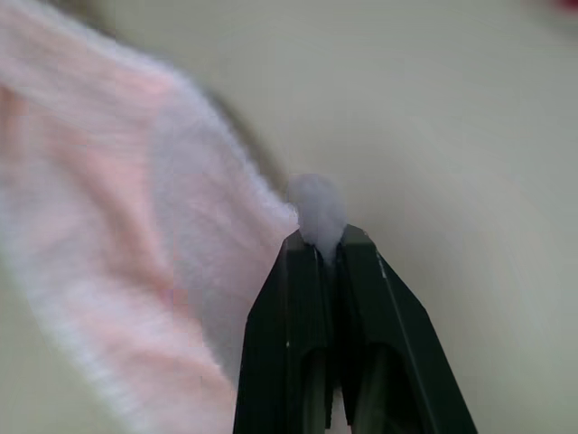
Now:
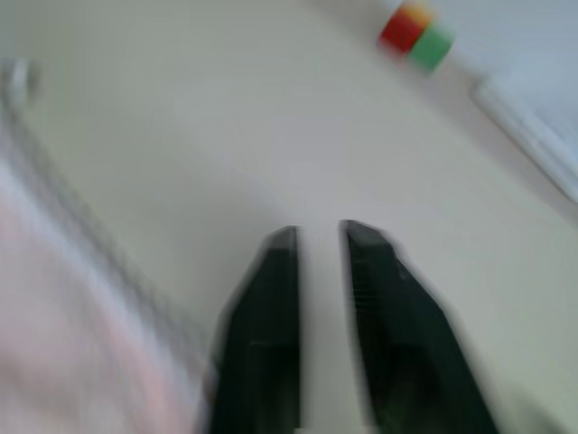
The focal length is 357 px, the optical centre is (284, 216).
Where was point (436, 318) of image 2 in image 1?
on the gripper
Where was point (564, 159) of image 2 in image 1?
out of view
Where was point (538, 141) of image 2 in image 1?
out of view
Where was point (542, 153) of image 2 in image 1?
out of view
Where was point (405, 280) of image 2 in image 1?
on the gripper
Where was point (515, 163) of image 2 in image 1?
out of view
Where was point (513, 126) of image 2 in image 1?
out of view
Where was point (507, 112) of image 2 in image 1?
out of view
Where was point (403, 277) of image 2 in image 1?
on the gripper
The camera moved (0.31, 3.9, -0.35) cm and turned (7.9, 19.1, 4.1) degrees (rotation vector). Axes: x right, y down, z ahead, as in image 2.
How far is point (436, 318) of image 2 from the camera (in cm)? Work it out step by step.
Same point in image 1: it moves with the camera, so can't triangulate
Depth by eye ≈ 6.5 cm
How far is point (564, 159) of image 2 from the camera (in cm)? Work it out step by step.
Same point in image 1: out of view, so can't triangulate
Depth by eye ≈ 44.1 cm
